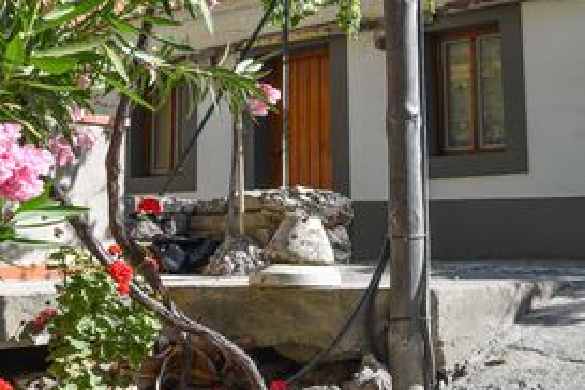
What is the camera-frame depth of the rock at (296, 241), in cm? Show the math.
Opposite edges: (266, 249), (334, 249)
Actual size across the view ~ 37.7 cm
Size in the image = 334 - 266 = 68 px
Focal length ~ 1050 px
Distance = focal length * actual size / size in the image = 1050 * 37.7 / 68 = 582.1 cm
